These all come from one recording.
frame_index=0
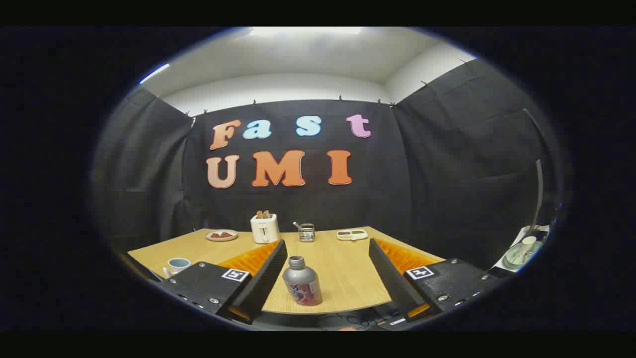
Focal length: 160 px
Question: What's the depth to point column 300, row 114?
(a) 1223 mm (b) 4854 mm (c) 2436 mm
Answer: a

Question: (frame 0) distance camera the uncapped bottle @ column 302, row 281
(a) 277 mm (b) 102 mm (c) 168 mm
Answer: a

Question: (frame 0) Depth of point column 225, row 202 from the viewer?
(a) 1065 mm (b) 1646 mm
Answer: a

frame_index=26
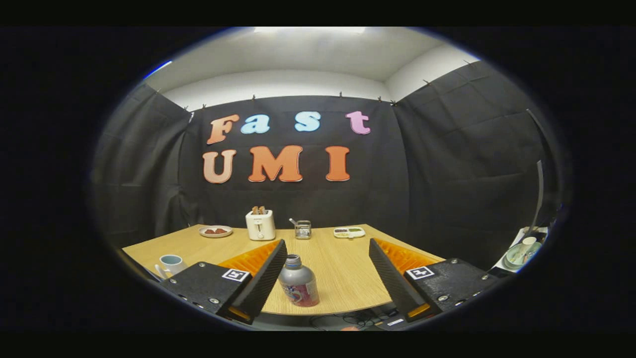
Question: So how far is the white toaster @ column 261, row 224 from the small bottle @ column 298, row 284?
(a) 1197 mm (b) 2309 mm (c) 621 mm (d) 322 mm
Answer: c

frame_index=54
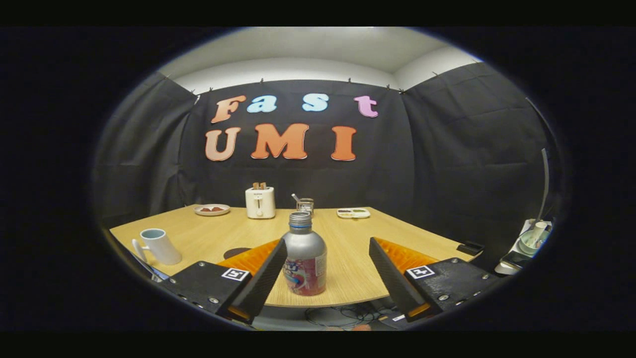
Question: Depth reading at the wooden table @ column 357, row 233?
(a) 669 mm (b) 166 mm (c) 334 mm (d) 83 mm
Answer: a

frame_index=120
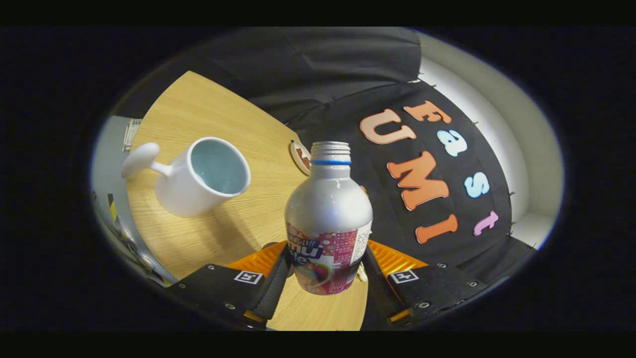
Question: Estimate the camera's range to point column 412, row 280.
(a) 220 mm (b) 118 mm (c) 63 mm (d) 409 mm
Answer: c

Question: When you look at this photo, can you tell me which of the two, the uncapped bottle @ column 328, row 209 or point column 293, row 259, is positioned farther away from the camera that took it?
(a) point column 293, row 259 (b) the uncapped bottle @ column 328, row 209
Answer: a

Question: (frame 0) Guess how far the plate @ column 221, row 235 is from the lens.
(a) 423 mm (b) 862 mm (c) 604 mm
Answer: b

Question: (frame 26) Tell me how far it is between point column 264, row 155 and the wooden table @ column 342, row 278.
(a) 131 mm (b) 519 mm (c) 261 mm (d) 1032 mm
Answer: d

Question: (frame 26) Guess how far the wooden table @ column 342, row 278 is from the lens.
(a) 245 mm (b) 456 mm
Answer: b

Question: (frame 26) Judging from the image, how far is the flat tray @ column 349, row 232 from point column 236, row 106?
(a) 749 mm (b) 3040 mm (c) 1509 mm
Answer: c

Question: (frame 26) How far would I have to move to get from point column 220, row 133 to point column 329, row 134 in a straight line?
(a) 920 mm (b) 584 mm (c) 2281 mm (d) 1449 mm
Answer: a

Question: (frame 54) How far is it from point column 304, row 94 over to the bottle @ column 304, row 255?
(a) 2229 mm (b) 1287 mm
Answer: b

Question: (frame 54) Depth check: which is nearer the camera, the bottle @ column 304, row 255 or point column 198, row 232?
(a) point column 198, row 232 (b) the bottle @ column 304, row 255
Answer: b

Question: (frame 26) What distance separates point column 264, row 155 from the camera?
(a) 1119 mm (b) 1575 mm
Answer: a

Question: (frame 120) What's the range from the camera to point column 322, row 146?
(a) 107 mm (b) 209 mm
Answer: a

